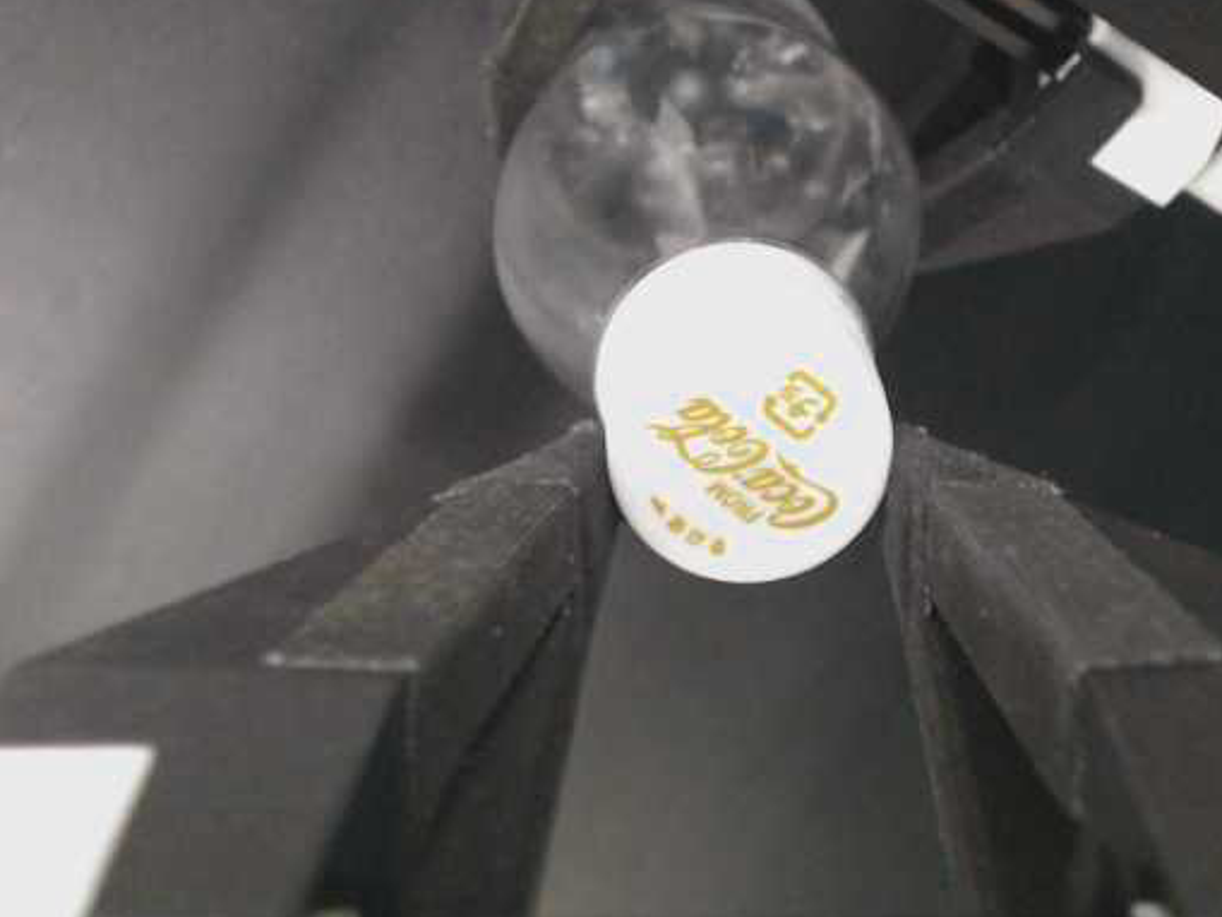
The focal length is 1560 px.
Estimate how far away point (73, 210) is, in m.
0.336
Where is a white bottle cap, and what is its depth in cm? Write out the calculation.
Location: (740, 414)
Edge pixels: (700, 248), (782, 577)
Apparent size = √((782 − 700)² + (577 − 248)²) = 339 px
True size ≈ 3.5 cm
Depth = focal length × true size / apparent size = 1560 × 3.5 / 339 = 16.1 cm
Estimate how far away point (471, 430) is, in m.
0.362
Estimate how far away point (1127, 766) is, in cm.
8.4
